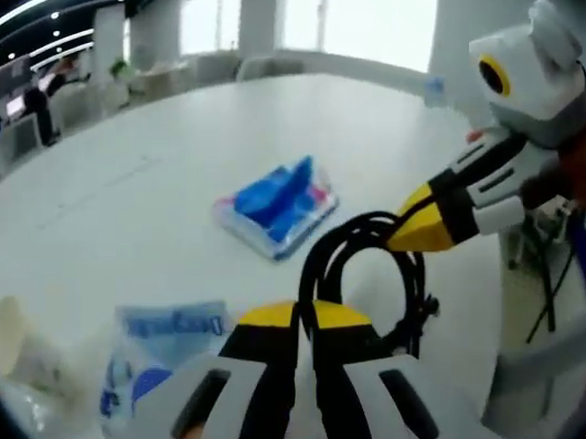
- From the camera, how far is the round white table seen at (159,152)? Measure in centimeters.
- 39.7 centimeters.
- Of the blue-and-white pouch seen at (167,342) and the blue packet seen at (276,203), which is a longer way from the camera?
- The blue packet.
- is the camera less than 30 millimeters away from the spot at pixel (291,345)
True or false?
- False.
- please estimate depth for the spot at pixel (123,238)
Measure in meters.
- 0.227 meters.
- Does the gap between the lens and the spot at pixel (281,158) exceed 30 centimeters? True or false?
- True.
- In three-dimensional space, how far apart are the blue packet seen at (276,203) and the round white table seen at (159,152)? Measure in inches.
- 11.9 inches.
